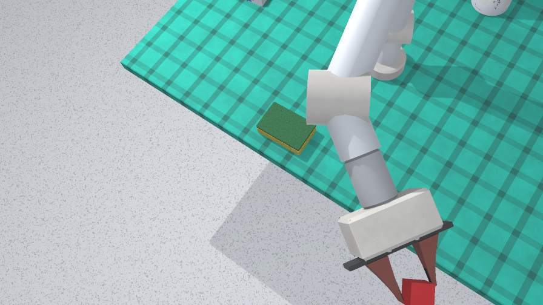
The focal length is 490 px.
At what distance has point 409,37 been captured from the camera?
90.6 centimetres

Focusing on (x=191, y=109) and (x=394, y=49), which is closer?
(x=394, y=49)

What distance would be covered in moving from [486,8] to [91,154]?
1.599 meters

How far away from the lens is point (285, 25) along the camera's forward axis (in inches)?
43.77

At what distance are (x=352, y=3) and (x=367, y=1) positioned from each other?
615 millimetres

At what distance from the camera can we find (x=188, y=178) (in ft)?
6.400

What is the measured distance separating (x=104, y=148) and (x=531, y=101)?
1623 millimetres

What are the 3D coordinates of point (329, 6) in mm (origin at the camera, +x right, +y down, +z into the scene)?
(135, -337, 1121)

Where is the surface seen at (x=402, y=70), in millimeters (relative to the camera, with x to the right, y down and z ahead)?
(275, -173, 1020)

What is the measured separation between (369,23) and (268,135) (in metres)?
0.479

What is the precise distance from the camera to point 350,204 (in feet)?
3.054

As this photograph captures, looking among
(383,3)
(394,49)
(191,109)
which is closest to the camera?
(383,3)

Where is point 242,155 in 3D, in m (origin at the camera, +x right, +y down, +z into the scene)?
(-0.119, 0.011, 1.971)

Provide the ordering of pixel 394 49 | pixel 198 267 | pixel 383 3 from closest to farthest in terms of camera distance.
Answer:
pixel 383 3
pixel 394 49
pixel 198 267

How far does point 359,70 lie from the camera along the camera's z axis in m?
0.534

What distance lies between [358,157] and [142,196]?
154.0 cm

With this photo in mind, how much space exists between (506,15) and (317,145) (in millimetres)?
521

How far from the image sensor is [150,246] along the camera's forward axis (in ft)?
6.081

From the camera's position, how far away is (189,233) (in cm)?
186.0

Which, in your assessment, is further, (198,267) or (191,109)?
(198,267)

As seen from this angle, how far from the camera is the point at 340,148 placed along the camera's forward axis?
542 mm

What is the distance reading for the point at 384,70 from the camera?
100.1 cm

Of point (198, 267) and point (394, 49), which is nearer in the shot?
point (394, 49)
